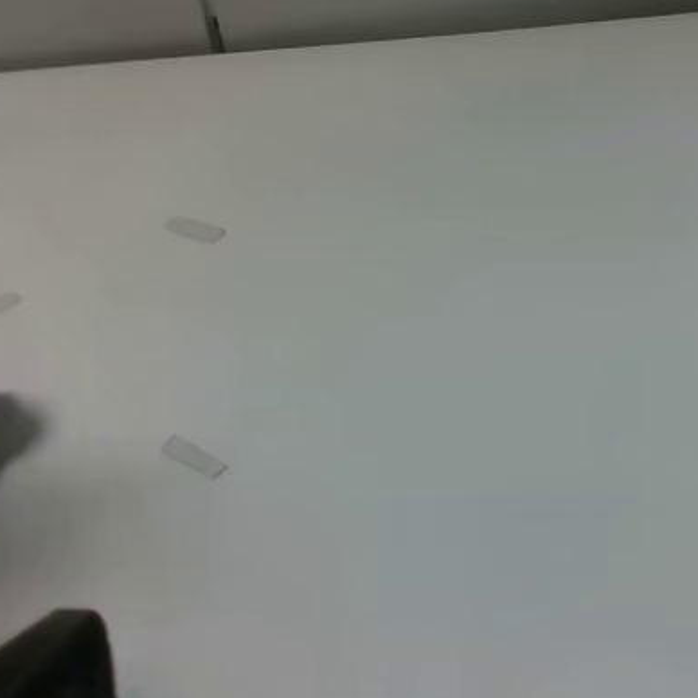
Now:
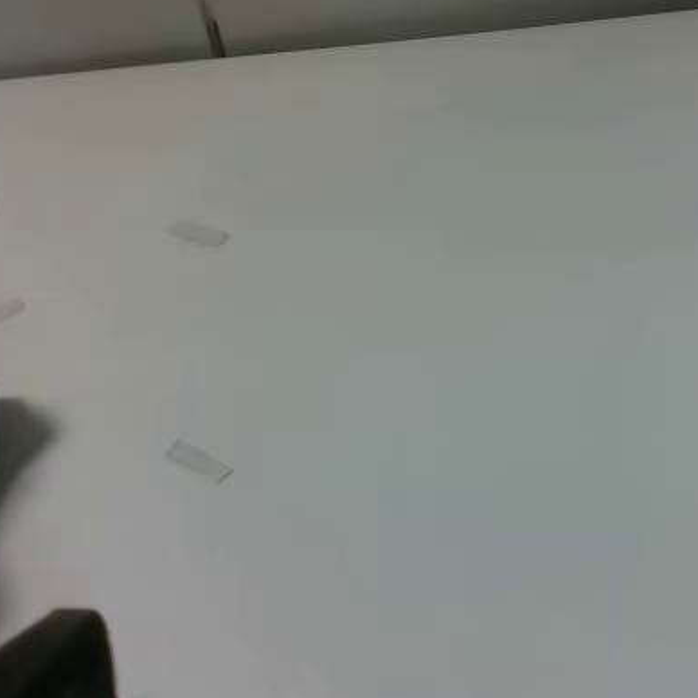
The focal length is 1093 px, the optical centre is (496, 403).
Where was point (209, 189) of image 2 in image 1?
[206, 185]
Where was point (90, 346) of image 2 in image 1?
[84, 340]
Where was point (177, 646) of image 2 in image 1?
[167, 642]
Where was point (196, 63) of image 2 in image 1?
[196, 59]
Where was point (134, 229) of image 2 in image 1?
[129, 224]
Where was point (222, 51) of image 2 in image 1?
[221, 47]
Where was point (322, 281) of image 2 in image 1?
[319, 278]
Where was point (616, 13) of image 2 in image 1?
[616, 15]
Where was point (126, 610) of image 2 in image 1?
[119, 605]
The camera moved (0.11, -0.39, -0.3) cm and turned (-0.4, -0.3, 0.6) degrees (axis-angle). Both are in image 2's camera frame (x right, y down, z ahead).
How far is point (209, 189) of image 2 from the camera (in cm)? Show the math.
Same point in image 1: (206, 185)
Lens distortion: small
With the camera's turn undone = (206, 185) rotated by (0.4, 0.3, -0.6) degrees = (209, 180)
Shift in y = 180 - 189 = -9 px, too small to triangulate
Estimated depth: about 59.1 cm
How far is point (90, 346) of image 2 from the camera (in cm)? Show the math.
Same point in image 1: (84, 340)
Lens distortion: small
With the camera's turn undone = (84, 340) rotated by (0.4, 0.3, -0.6) degrees = (90, 337)
Shift in y = 337 - 346 = -9 px, too small to triangulate
Estimated depth: about 51.6 cm
